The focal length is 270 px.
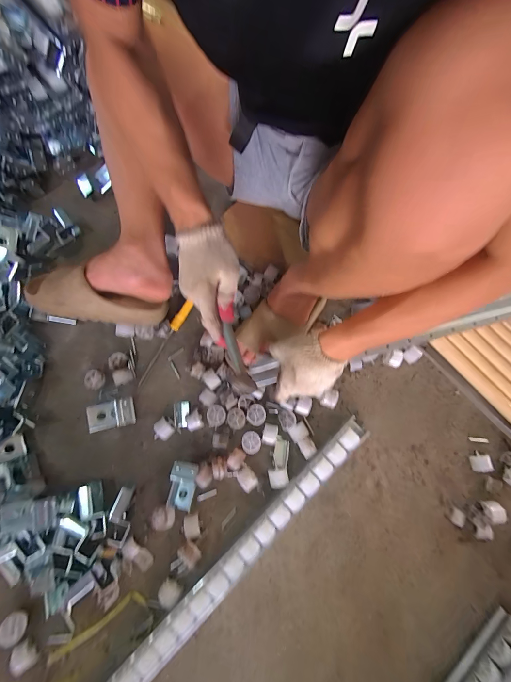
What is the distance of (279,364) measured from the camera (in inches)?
17.57

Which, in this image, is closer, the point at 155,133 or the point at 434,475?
the point at 155,133

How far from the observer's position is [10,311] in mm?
533

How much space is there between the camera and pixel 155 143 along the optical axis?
32.7 cm

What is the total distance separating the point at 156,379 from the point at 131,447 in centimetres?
13.4

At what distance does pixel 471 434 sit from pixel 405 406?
14.3 cm

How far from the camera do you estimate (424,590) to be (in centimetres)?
47.4

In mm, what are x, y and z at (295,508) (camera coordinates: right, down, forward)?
(69, 286, 468)

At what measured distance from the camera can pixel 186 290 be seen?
35.6 cm

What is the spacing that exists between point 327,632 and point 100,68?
863mm

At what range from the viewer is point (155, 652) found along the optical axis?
16.51 inches

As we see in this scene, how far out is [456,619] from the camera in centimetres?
46.4

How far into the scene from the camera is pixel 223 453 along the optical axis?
20.61 inches

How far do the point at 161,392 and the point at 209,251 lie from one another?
0.324 meters

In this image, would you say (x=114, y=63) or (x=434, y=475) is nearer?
(x=114, y=63)

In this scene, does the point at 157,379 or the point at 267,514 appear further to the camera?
the point at 157,379

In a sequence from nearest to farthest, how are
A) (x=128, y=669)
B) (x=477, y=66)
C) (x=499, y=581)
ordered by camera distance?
(x=477, y=66)
(x=128, y=669)
(x=499, y=581)

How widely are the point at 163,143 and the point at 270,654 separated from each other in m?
0.769

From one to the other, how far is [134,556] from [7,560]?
0.183 m

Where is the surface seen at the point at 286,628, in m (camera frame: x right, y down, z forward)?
(0.052, 0.480, 0.456)

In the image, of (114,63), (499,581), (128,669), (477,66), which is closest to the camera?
(477,66)

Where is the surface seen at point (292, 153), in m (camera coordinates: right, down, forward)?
(0.056, -0.284, 0.413)

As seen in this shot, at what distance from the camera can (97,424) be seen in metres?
0.516
